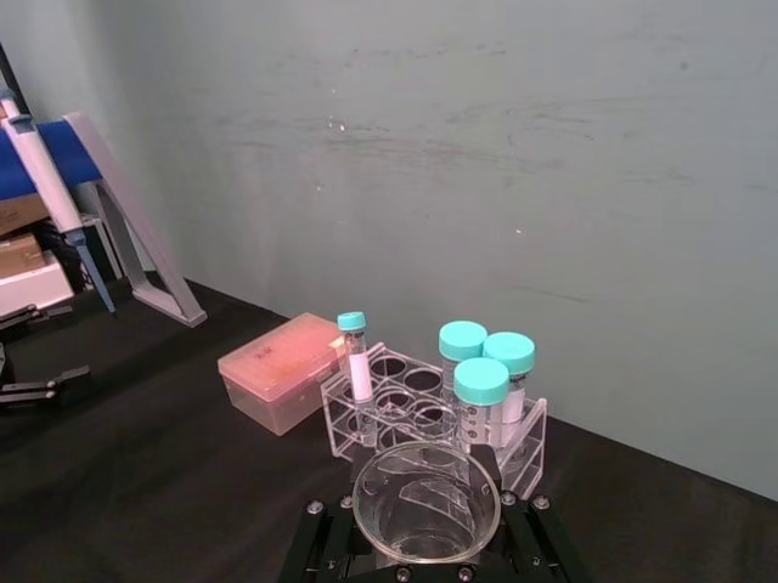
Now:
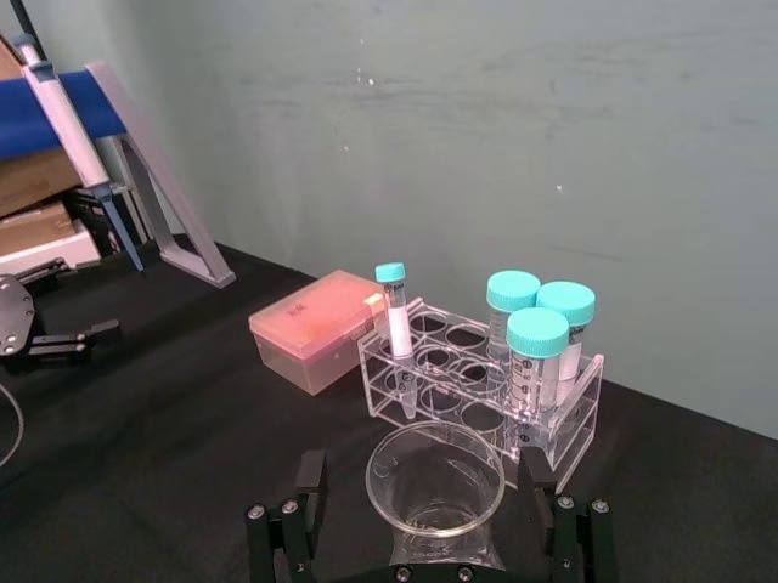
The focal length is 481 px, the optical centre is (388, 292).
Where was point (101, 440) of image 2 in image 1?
[67, 484]
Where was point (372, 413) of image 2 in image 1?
[335, 453]
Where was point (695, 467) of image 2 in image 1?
[632, 501]
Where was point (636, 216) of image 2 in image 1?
[588, 260]
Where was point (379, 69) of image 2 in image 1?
[350, 117]
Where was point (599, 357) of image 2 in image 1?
[543, 401]
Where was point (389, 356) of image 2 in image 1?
[350, 400]
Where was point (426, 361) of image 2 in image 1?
[388, 402]
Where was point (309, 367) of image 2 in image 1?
[275, 409]
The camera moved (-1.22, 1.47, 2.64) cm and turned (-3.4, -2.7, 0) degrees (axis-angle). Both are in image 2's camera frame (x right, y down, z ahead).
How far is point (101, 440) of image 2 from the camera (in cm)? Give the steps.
Match in image 1: (67, 484)
Lens distortion: small
With the camera's turn undone = (67, 484) rotated by (3.4, 2.7, 0) degrees = (105, 447)
Shift in y = 447 - 440 = 7 px, too small to triangulate
Depth by eye ≈ 40.7 cm
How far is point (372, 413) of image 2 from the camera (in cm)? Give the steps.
Match in image 1: (335, 453)
Lens distortion: small
With the camera's turn undone = (335, 453) rotated by (3.4, 2.7, 0) degrees = (359, 421)
Shift in x = 359 - 372 = -13 px
Pixels from centre = 359 - 388 = -29 px
Depth = (focal length * move right - pixels from centre * move ahead) / shift = (481 * (-1.22) - (-29) * 2.64) / (-13) = (-586.82 - (-76.56)) / (-13) = -510.26 / (-13) = 39.3 cm
